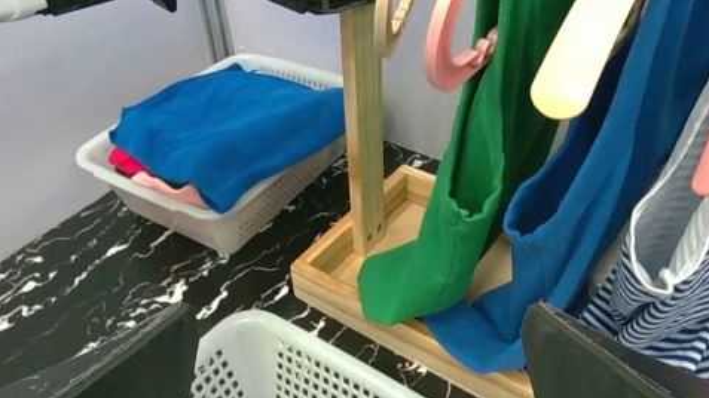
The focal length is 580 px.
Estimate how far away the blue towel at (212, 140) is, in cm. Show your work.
True span: about 24.6 cm
Opposite edges: (152, 171), (316, 89)
Span in the image = sqrt((316 - 152)^2 + (171 - 89)^2) = 183 px
Depth = focal length * true span / span in the image = 580 * 24.6 / 183 = 78.0 cm
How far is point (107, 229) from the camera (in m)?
0.794
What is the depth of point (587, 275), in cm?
40.2
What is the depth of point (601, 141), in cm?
31.7
